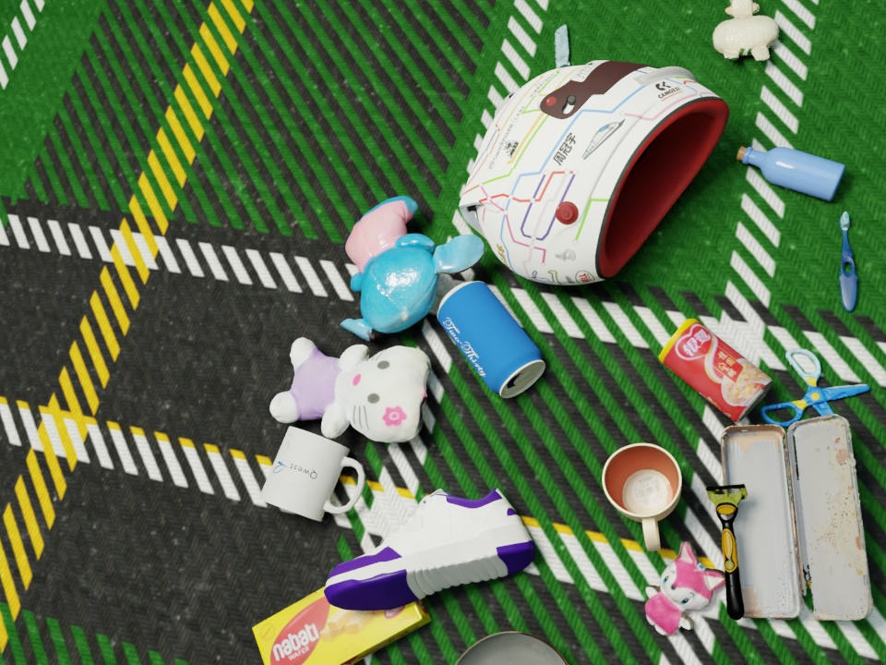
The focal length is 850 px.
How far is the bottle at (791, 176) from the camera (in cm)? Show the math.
Edge pixels: (737, 152), (839, 184)
Physical size ≈ 13.6 cm
Size in the image = √((839 - 737)² + (184 - 152)²) = 107 px
Distance from the camera = focal length × physical size / size in the image = 850 × 13.6 / 107 = 108.0 cm
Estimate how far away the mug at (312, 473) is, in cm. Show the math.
Edge pixels: (272, 462), (361, 495)
Physical size ≈ 11.9 cm
Size in the image = √((361 - 272)² + (495 - 462)²) = 95 px
Distance from the camera = focal length × physical size / size in the image = 850 × 11.9 / 95 = 106.5 cm
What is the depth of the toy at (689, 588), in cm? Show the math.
Edge pixels: (715, 569), (663, 635)
Physical size ≈ 9.3 cm
Size in the image = √((715 - 663)² + (635 - 569)²) = 84 px
Distance from the camera = focal length × physical size / size in the image = 850 × 9.3 / 84 = 94.1 cm
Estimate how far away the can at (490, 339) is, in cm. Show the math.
Edge pixels: (450, 289), (528, 389)
Physical size ≈ 16.2 cm
Size in the image = √((528 - 450)² + (389 - 289)²) = 127 px
Distance from the camera = focal length × physical size / size in the image = 850 × 16.2 / 127 = 108.4 cm
